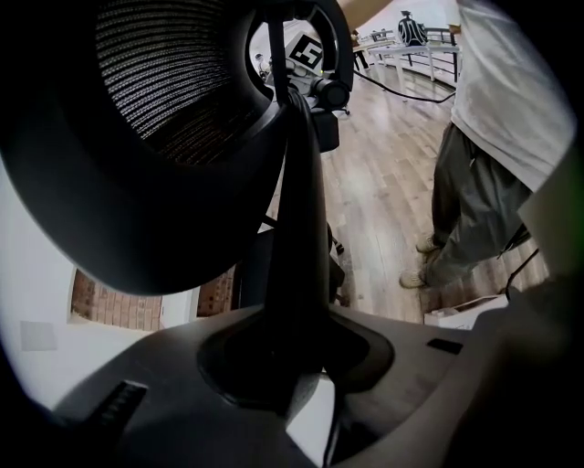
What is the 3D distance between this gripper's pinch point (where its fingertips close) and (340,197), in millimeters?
1281

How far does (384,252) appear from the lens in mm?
883

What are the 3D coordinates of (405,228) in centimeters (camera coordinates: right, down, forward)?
(82.3, -4.5, 85.4)

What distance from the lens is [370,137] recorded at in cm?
132.7

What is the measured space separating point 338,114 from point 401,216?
2109 millimetres

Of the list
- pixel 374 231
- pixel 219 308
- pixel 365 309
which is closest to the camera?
pixel 365 309

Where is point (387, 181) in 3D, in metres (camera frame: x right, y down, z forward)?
(0.834, -0.473, 1.053)

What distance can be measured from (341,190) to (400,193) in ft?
1.744

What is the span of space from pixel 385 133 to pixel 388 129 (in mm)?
111

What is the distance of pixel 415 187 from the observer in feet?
2.937

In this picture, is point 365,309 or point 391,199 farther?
point 391,199

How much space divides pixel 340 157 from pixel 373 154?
375 mm

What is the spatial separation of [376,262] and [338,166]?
1.101 meters

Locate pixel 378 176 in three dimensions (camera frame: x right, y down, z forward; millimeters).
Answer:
(784, -536, 1115)

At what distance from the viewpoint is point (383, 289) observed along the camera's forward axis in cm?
79.9

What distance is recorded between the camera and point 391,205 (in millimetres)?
971

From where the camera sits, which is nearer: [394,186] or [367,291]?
[367,291]

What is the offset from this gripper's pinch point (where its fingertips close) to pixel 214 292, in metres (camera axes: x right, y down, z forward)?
(-0.825, 0.553, 1.128)

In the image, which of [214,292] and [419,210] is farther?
[214,292]

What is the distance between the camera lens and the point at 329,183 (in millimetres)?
1384

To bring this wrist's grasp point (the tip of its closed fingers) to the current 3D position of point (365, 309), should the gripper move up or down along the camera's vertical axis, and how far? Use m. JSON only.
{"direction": "down", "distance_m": 0.463}

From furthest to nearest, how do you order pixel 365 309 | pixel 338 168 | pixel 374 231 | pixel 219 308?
1. pixel 338 168
2. pixel 219 308
3. pixel 374 231
4. pixel 365 309

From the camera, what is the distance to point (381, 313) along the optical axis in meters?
0.746

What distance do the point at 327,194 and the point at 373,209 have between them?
19.38 inches

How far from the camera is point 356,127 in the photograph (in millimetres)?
1523

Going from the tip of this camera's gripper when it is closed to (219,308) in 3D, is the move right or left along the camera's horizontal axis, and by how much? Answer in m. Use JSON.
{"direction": "left", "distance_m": 0.763}

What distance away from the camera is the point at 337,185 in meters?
1.327
